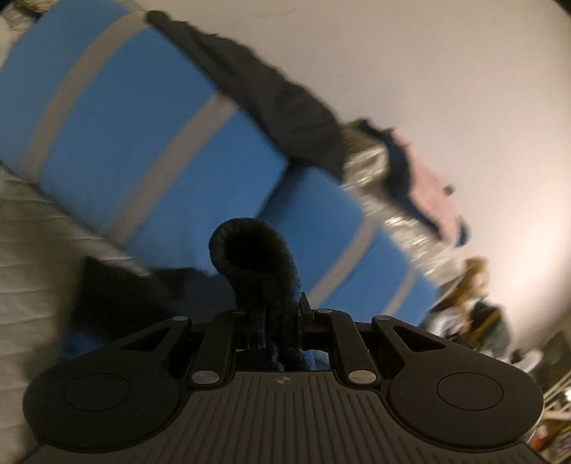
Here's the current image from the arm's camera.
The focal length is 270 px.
1. I'm checking: the dark jacket @ x=271, y=93 further than 11 inches from the camera?
Yes.
2. I'm checking: point x=207, y=365 further than 3 inches from the camera?
No.
3. I'm checking: point x=245, y=110 further than 30 inches from the camera?
No.
4. I'm checking: point x=197, y=243 further than 26 inches from the camera?
No.
5. I'm checking: point x=333, y=177 further than 40 inches from the camera?
No.
